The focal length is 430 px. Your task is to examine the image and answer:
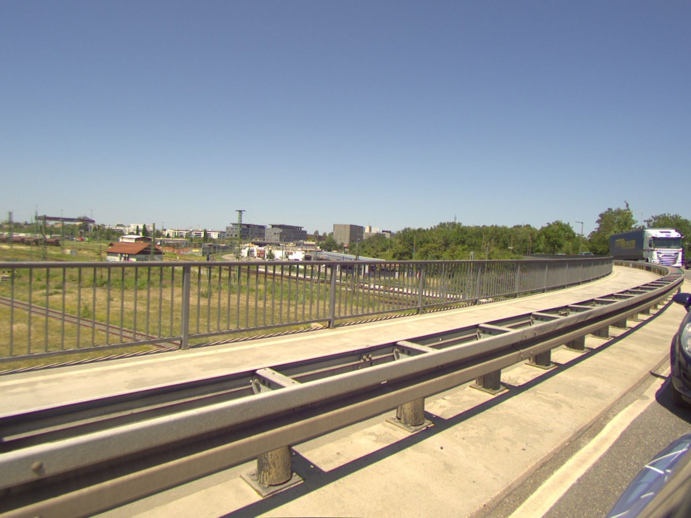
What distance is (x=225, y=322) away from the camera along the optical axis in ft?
155

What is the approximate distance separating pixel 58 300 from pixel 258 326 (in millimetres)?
30817

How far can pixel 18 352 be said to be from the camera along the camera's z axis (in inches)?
1229

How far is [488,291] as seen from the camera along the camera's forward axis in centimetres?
1030

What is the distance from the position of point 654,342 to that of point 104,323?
48888 mm

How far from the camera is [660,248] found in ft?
147

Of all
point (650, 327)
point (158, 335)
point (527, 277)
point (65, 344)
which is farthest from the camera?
point (158, 335)

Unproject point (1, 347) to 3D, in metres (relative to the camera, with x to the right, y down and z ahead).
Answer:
(-27.31, 6.78, 32.24)

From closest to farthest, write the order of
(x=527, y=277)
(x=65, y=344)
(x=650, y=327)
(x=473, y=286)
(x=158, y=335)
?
(x=650, y=327)
(x=473, y=286)
(x=527, y=277)
(x=65, y=344)
(x=158, y=335)

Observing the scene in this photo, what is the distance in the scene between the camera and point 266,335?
40739mm

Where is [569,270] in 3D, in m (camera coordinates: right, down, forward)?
(7.67, 0.37, 15.36)

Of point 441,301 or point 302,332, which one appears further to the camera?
point 302,332

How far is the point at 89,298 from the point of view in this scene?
57861mm

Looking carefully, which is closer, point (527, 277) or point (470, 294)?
point (470, 294)

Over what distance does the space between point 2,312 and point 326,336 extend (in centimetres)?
3683

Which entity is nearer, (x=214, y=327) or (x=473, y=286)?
(x=473, y=286)

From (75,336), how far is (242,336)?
48.8 ft

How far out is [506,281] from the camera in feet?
36.5

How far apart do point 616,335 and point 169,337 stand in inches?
1539

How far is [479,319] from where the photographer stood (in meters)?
7.93

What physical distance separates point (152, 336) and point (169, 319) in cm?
558

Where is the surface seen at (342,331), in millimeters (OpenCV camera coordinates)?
(-421, 7392, 45820)

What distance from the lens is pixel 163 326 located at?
141 feet
